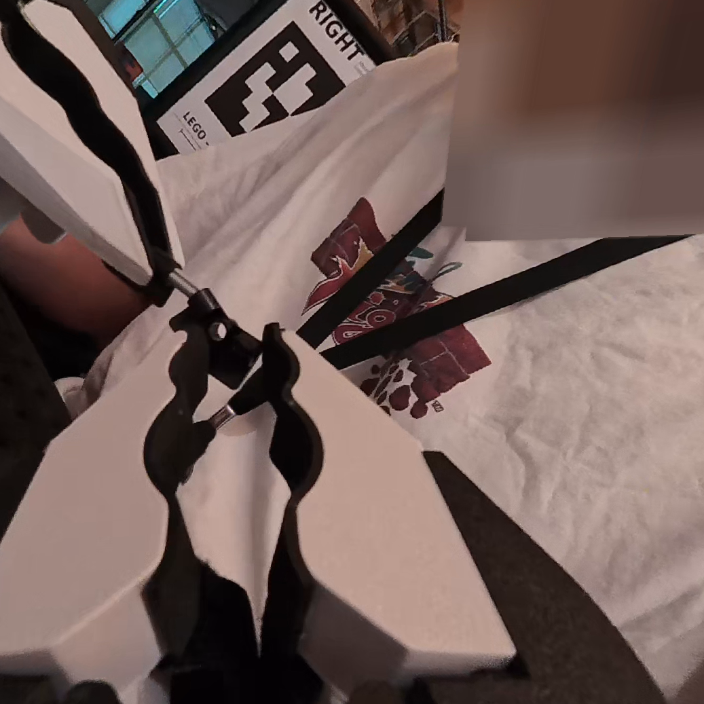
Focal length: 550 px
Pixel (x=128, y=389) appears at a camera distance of 103 mm.
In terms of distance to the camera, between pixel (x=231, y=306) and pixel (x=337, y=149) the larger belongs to pixel (x=337, y=149).
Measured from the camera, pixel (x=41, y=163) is 129 mm away.
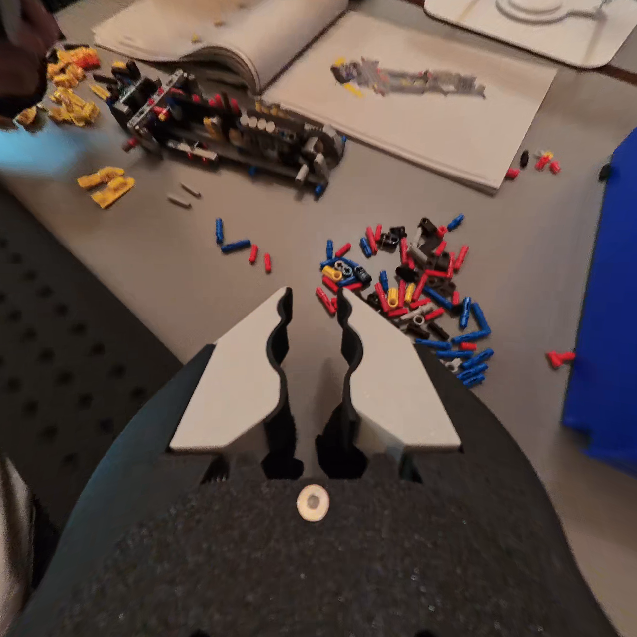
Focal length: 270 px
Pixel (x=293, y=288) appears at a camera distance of 208 mm.
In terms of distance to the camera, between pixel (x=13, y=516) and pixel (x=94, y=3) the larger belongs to pixel (x=94, y=3).
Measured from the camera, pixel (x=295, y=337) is 194 mm away.
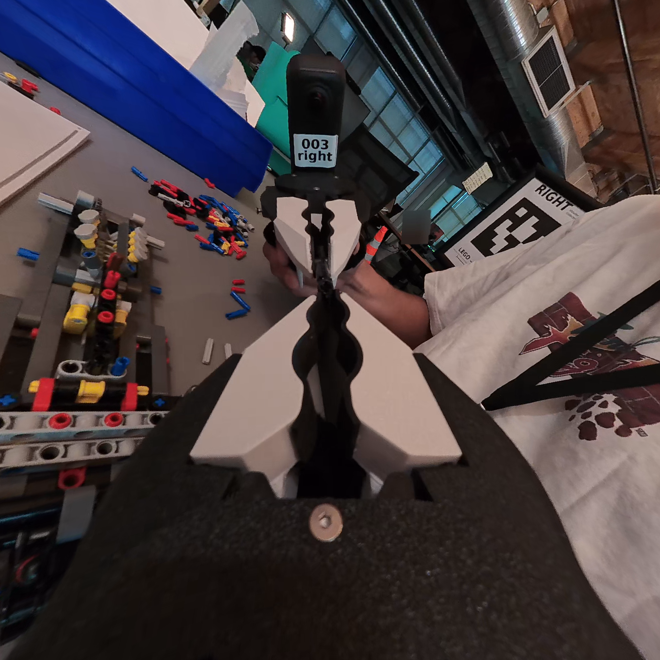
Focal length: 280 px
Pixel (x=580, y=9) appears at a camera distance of 2875 mm.
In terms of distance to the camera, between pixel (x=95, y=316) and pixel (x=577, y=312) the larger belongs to pixel (x=577, y=312).
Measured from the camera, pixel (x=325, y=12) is 4905 mm away.
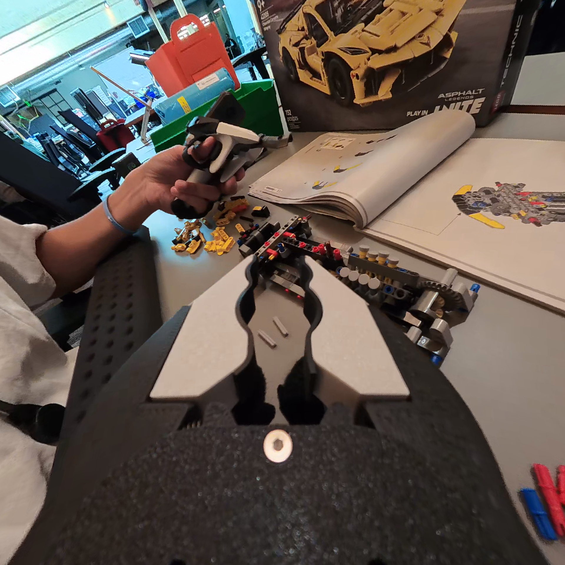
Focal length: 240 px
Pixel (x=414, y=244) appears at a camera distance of 216 mm.
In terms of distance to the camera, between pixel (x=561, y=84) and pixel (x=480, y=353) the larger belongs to pixel (x=561, y=84).
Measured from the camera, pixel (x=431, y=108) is 324 mm away.
